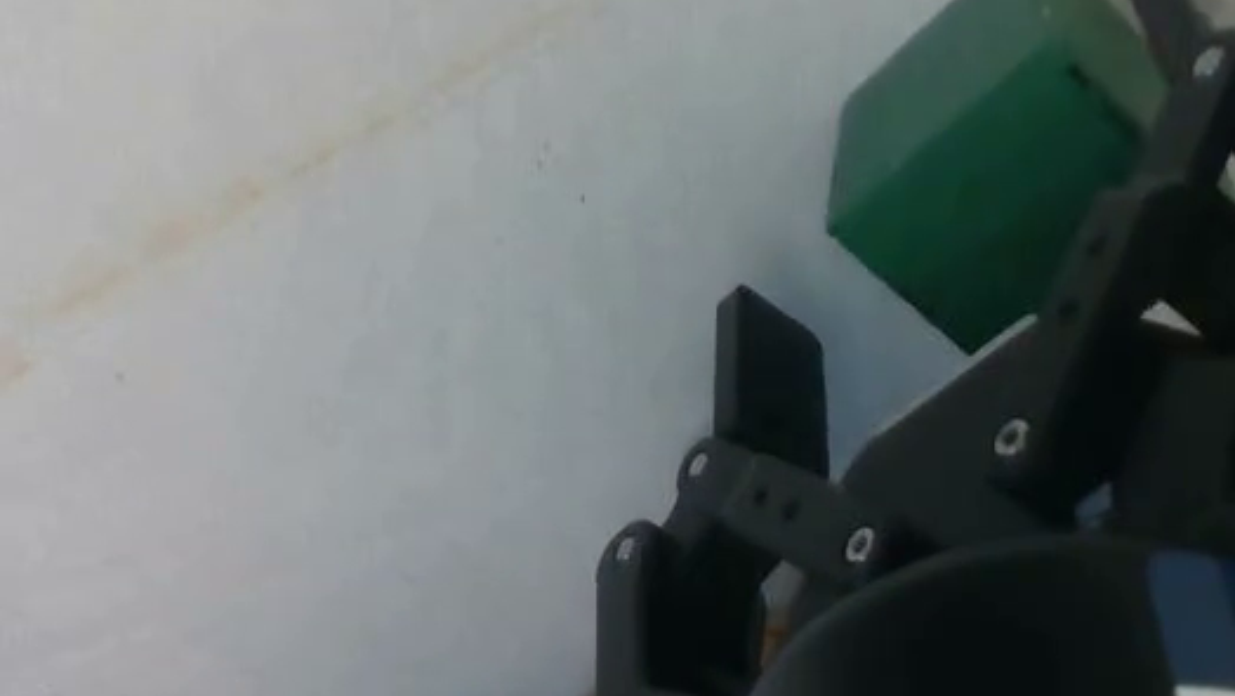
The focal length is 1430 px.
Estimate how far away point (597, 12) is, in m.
0.268
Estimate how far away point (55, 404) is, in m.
0.338
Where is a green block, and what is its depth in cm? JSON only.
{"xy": [981, 142], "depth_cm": 21.9}
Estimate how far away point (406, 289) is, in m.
0.309
